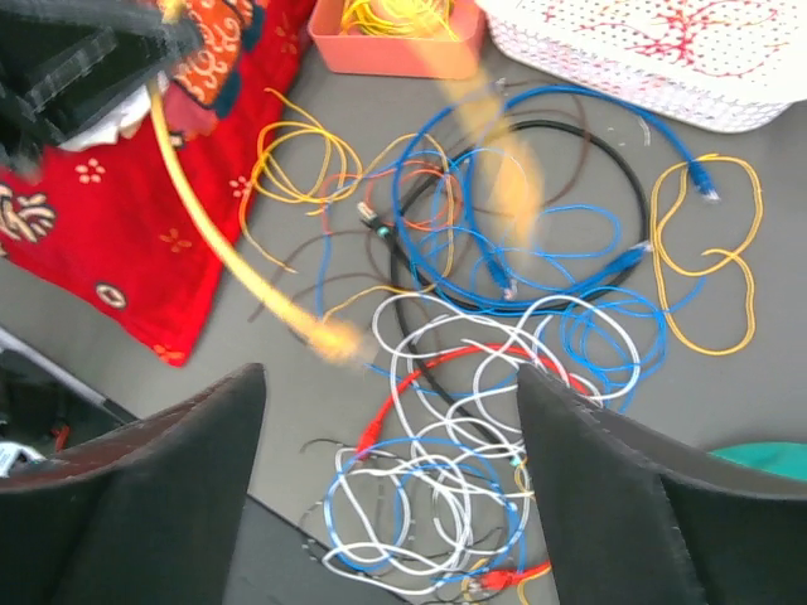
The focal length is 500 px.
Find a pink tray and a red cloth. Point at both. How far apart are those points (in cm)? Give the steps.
Pink tray: pixel (348, 53), depth ≈ 54.9 cm
Red cloth: pixel (102, 230), depth ≈ 47.8 cm
Difference in the image plane ≈ 31.2 cm
Depth difference = 54.9 - 47.8 = 7.1 cm
Total distance = √(difference in the image plane² + depth difference²) = √(31.2² + 7.1²) = 32.0 cm
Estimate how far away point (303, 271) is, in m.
0.525
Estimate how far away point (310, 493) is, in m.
0.461
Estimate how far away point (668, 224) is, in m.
0.465
